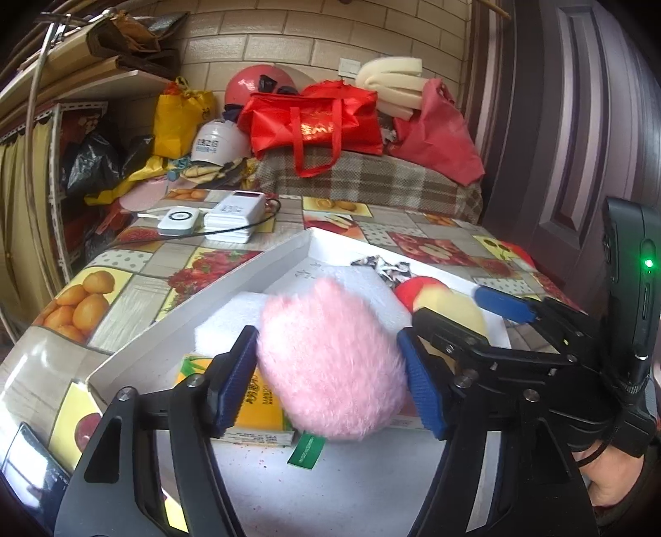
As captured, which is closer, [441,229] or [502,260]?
[502,260]

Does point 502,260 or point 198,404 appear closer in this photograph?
point 198,404

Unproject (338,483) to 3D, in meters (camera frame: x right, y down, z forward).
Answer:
(0.006, 0.122, 0.107)

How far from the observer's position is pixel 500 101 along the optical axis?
0.607m

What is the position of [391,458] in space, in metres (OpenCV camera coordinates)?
(0.040, 0.118, 0.124)

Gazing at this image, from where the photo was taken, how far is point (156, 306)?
0.673 feet

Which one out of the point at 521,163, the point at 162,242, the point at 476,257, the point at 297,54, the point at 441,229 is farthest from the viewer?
the point at 297,54

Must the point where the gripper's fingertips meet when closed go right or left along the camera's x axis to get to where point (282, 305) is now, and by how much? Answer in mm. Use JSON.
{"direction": "left", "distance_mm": 19}

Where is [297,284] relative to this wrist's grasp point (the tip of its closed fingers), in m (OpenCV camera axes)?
(-0.032, -0.019, 0.147)

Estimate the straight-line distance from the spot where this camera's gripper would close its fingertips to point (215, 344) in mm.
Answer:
75

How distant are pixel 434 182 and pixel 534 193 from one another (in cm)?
44.3

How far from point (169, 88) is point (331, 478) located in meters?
0.943

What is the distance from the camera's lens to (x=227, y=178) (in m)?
0.685

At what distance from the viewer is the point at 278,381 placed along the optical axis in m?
0.085

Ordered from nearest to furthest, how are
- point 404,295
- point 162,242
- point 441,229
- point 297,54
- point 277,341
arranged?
point 277,341 < point 404,295 < point 162,242 < point 441,229 < point 297,54

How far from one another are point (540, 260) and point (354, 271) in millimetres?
847

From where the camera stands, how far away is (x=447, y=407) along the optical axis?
0.063 m

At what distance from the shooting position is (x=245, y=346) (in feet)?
0.306

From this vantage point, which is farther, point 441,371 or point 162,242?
point 162,242

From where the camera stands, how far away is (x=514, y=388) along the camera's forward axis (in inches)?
2.86

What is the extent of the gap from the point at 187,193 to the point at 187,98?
0.426 meters

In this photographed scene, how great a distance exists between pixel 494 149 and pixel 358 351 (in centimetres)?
95.8

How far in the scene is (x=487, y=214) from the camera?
75.7 centimetres

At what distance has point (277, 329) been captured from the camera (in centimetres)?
9.7

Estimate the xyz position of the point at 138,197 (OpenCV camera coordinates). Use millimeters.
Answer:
(-600, -233, 623)

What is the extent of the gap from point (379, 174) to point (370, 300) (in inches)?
23.29

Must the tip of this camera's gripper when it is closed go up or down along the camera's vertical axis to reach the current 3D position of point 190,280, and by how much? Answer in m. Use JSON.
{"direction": "up", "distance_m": 0.023}
